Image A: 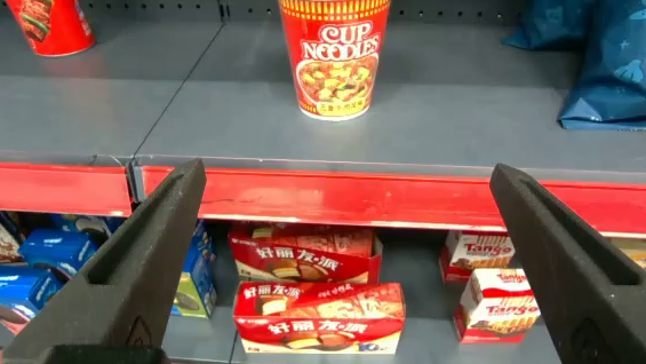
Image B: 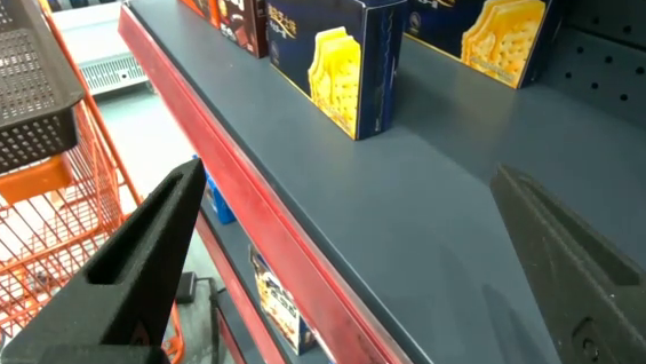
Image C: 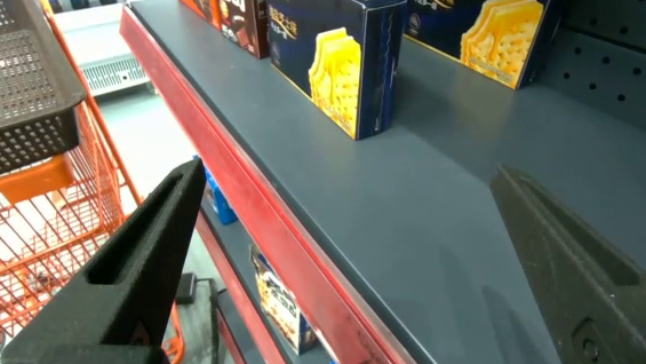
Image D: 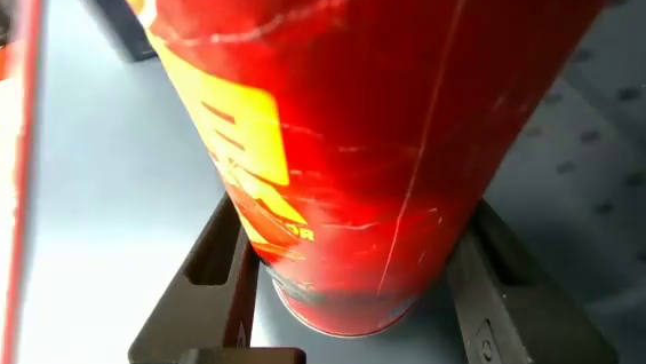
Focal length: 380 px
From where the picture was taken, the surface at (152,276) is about 0.219 m away.
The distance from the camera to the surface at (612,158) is 0.163 m.
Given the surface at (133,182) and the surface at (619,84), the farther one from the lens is the surface at (133,182).
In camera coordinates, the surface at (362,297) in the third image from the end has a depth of 0.241 m.
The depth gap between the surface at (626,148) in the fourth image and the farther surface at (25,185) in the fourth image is 0.108 m.
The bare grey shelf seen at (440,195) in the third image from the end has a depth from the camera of 0.294 m.
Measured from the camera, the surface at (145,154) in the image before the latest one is 1.646 m away.
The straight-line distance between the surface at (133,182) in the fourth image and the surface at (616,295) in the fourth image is 0.285 m.
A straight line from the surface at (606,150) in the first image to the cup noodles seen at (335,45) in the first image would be 0.227 m long.
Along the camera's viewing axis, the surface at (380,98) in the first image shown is 0.360 m out.
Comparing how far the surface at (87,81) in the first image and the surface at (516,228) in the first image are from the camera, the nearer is the surface at (516,228) in the first image.
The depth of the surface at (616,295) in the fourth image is 0.174 m.
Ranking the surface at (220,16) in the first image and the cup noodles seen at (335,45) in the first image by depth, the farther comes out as the surface at (220,16) in the first image.
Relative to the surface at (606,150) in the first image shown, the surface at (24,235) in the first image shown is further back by 0.387 m.
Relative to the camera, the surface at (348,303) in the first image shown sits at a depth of 0.535 m.
